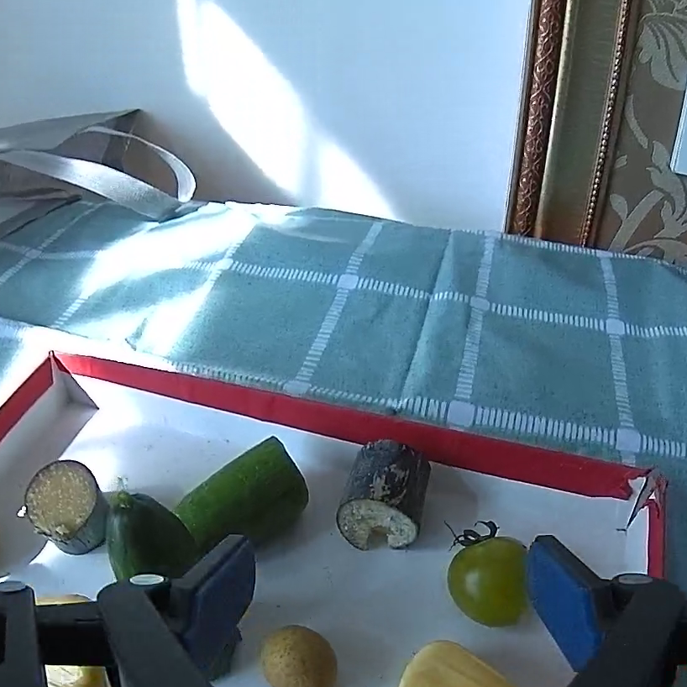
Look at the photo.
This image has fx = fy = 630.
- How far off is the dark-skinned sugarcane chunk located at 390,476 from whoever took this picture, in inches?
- About 9.9 in from the camera.
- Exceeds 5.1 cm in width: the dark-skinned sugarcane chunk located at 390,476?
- Nope
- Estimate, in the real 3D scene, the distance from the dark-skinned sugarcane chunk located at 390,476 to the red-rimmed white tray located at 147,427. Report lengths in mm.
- Estimated: 141 mm.
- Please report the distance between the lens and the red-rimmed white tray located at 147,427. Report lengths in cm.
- The red-rimmed white tray located at 147,427 sits about 31.2 cm away.
